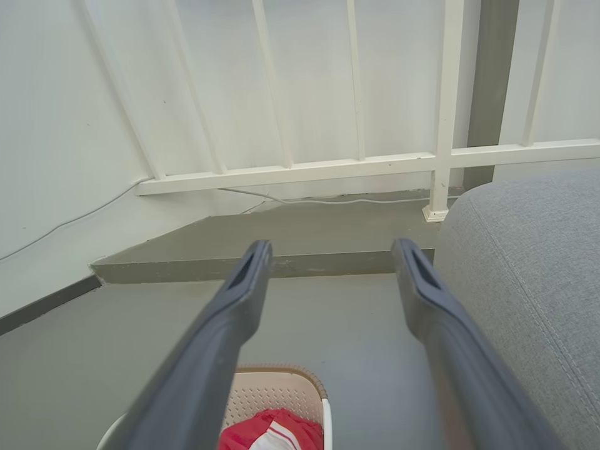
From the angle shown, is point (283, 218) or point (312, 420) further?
point (283, 218)

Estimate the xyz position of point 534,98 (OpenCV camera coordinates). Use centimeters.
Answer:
(52.0, -28.2, 63.7)

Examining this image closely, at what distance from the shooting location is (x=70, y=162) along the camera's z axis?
2.677 feet

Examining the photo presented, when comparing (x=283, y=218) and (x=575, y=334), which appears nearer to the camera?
(x=575, y=334)

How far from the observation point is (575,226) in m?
0.296

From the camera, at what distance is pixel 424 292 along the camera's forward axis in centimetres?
8.1

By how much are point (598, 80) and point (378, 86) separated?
519mm

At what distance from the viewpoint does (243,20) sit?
2.746 feet

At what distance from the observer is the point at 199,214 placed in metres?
1.068

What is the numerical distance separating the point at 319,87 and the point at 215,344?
37.19 inches

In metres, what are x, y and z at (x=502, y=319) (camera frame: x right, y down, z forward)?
(0.197, 0.092, 0.284)

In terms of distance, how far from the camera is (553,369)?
217 millimetres

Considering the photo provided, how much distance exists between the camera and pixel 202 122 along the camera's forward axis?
0.792 meters

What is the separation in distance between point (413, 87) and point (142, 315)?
0.969 meters

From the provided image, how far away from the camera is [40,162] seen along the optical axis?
2.563 feet

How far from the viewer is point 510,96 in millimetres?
795

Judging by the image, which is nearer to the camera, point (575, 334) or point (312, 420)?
point (575, 334)

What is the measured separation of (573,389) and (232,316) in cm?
26.0

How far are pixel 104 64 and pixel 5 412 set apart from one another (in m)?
0.806

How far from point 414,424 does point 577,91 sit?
800mm

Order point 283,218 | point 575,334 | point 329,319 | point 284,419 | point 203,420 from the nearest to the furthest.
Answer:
point 203,420 < point 575,334 < point 284,419 < point 329,319 < point 283,218

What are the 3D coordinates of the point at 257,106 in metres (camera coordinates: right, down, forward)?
(-0.128, -0.365, 0.959)

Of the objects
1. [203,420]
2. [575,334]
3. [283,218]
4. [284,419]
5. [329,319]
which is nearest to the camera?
[203,420]
